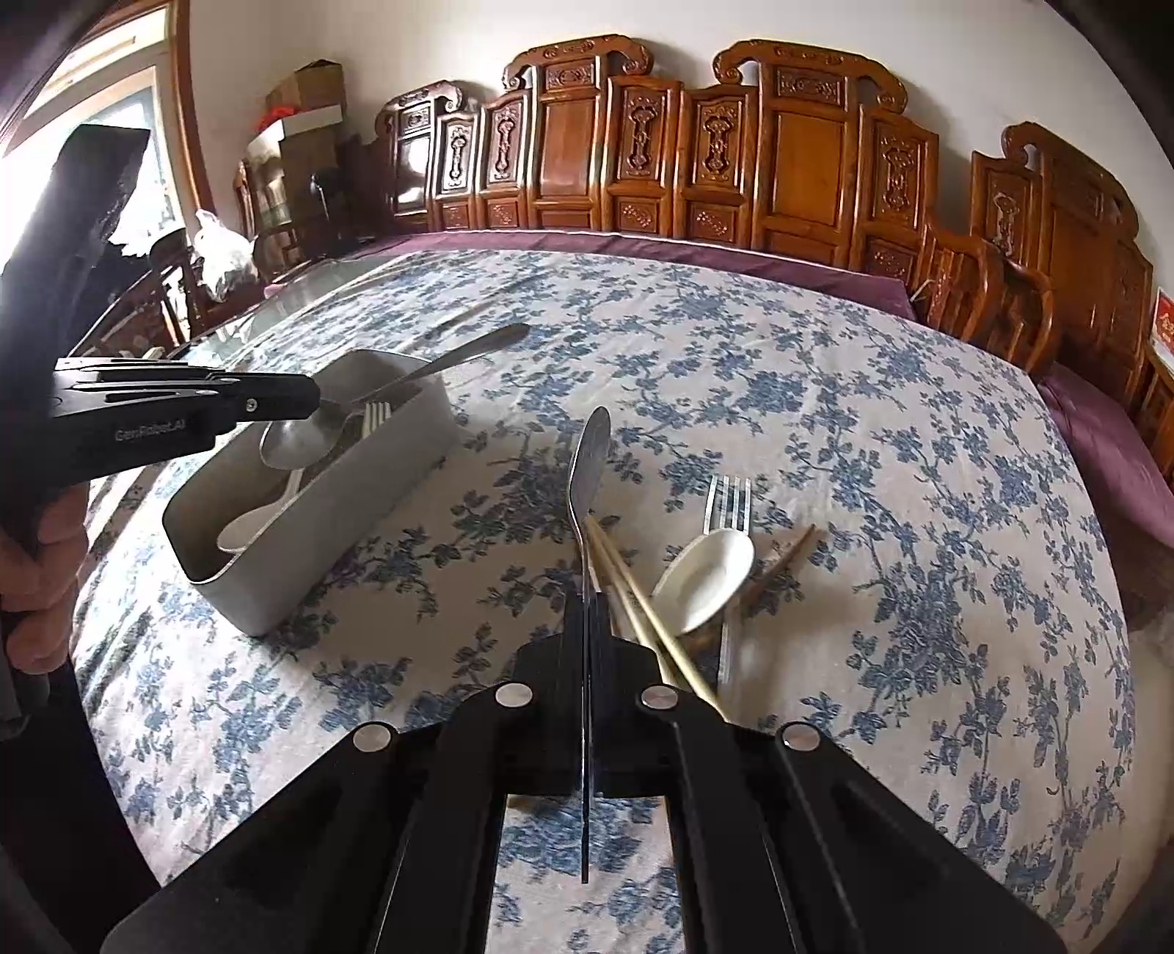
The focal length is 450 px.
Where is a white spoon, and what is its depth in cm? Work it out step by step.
Location: (706, 574)
Endpoints: (662, 621), (745, 534)
Size in the image = √((745 − 662)² + (621 − 534)²) = 120 px
True size ≈ 5.7 cm
Depth = focal length × true size ÷ size in the image = 450 × 5.7 ÷ 120 = 21.4 cm
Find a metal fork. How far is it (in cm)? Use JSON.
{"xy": [727, 505], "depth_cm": 25.1}
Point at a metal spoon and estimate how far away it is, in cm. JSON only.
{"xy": [291, 445], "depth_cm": 17.7}
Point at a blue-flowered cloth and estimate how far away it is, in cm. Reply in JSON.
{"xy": [947, 630], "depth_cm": 17.6}
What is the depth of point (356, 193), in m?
1.478
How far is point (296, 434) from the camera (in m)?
0.177
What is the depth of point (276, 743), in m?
0.159
